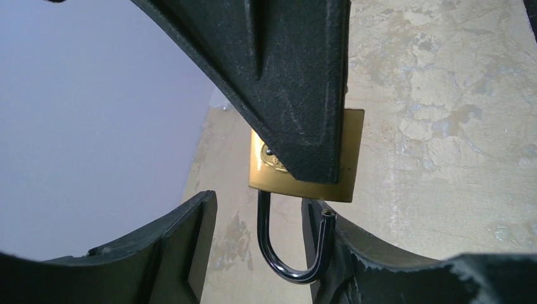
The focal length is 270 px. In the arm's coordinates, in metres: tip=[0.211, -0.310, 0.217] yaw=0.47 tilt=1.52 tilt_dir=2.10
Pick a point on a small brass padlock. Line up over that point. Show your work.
Small brass padlock: at (271, 178)
Spot straight below the gripper: (420, 266)
Offset right in the picture ≈ 0.043 m (measured in the arm's xy plane; from this camera angle, the point appears left of the landing spot)
Offset up in the picture ≈ -0.021 m (measured in the arm's xy plane; from this camera angle, the point appears above the landing spot)
Picture right, in the arm's axes = (cos(yaw), sin(yaw)) = (cos(0.47), sin(0.47)) = (0.892, 0.453)
Picture up, in the arm's axes = (-sin(yaw), cos(yaw)) = (-0.453, 0.892)
Move = offset right × picture right + offset up × picture up = 0.043 × (0.892, 0.453) + (-0.021) × (-0.453, 0.892) = (0.048, 0.001) m
Goal = tip + move = (0.211, -0.310) + (0.048, 0.001) = (0.259, -0.309) m
Distance to move = √(0.048² + 0.001²) = 0.048 m
Already lined up (within 0.02 m)? 0.048 ≥ 0.02, so no
